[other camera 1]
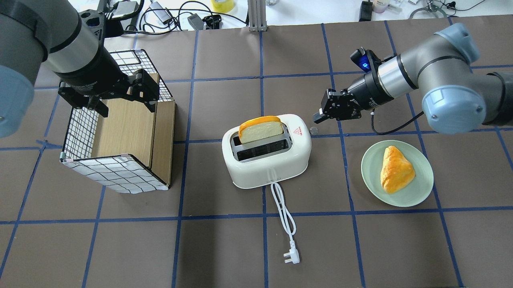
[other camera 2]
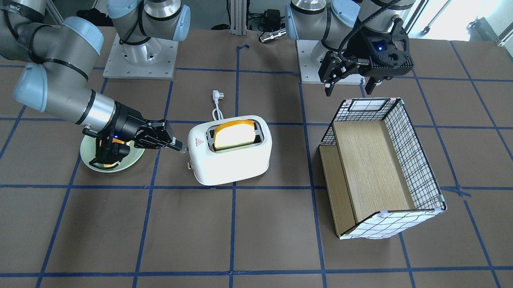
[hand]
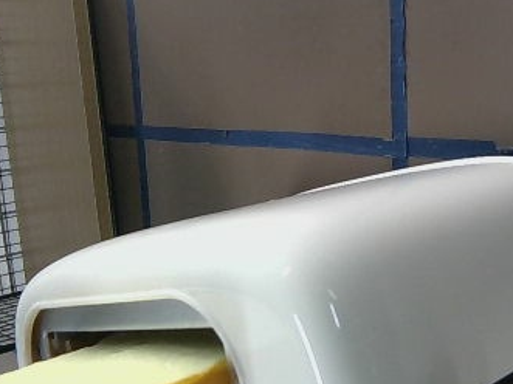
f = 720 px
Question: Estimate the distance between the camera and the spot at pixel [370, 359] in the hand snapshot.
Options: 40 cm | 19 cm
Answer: 19 cm

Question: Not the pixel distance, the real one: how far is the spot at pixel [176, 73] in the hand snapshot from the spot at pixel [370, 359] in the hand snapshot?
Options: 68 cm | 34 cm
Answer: 34 cm

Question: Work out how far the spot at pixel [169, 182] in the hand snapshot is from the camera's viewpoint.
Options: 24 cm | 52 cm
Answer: 52 cm

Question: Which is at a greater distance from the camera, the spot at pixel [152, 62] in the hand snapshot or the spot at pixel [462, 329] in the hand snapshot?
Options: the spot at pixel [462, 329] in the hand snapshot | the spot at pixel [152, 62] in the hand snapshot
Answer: the spot at pixel [152, 62] in the hand snapshot

